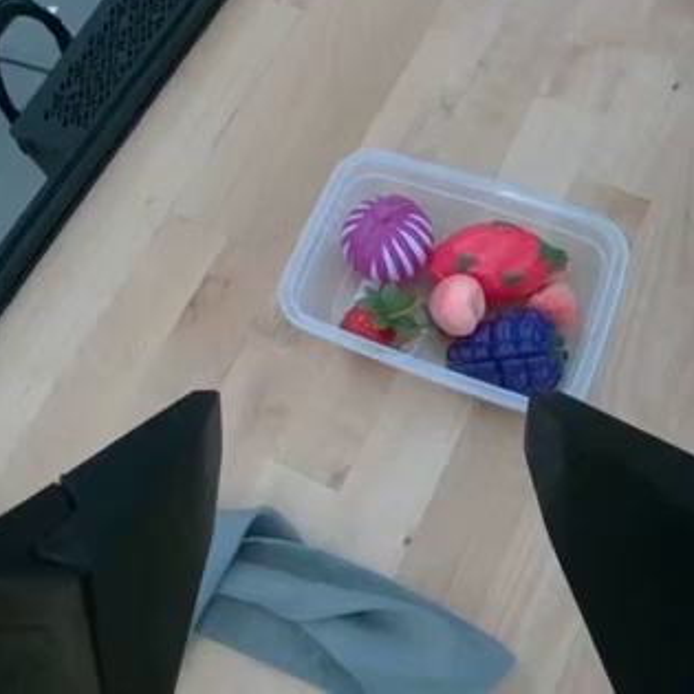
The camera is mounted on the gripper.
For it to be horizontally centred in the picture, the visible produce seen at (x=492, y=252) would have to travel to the left.
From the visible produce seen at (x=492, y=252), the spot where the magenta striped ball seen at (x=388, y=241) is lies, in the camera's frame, 5.6 centimeters to the left, 0.8 centimeters up and 1.9 centimeters forward.
